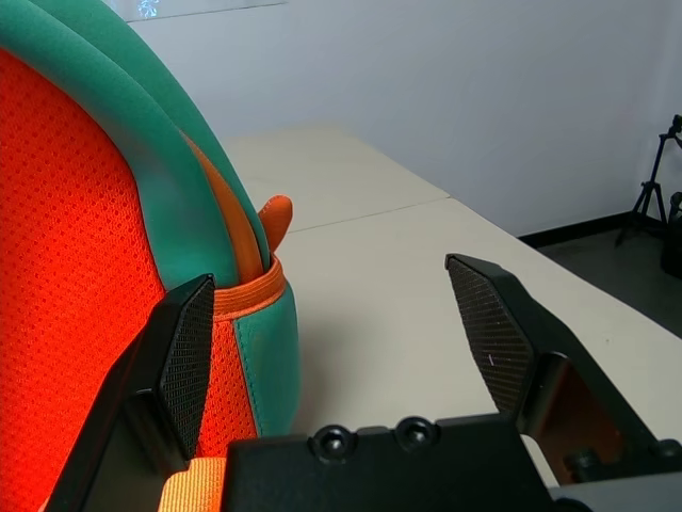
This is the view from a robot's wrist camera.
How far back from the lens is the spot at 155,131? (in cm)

13.9 centimetres

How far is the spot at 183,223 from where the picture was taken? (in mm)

155 millimetres

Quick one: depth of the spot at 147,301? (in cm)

16.7 centimetres

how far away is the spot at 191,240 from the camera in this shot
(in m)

0.158 metres

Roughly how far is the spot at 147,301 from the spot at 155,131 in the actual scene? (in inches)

2.7 inches

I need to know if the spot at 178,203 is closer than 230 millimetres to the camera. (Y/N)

Y

